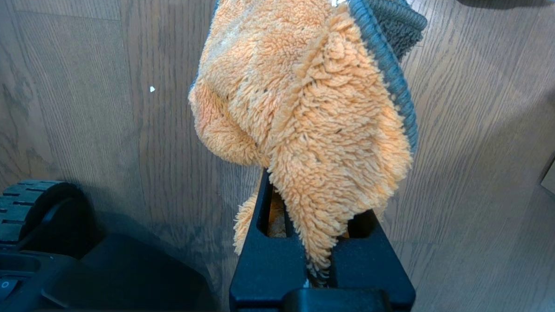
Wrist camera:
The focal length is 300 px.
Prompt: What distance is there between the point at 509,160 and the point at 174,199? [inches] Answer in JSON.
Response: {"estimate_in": 20.0}

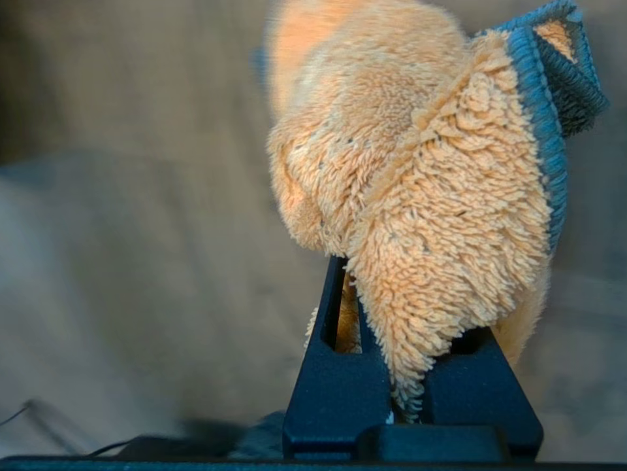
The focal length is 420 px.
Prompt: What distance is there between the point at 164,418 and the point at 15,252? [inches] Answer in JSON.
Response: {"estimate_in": 10.7}

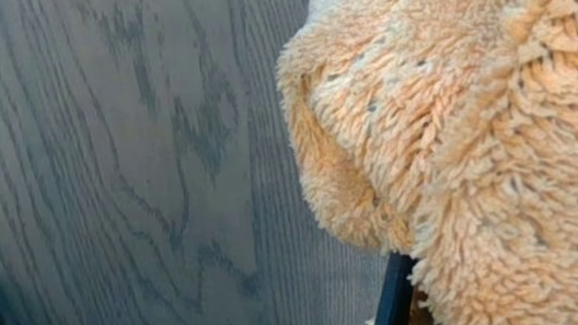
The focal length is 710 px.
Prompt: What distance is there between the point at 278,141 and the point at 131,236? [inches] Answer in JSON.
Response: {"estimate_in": 4.9}

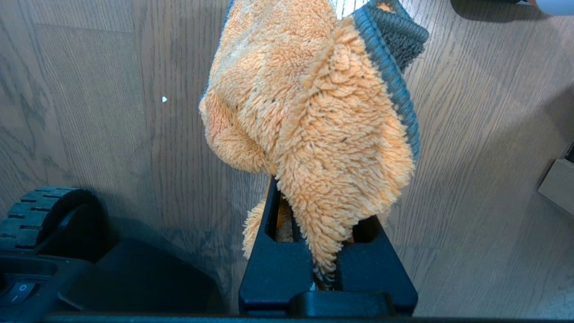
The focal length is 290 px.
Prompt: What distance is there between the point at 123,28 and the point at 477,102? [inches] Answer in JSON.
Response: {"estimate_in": 18.9}

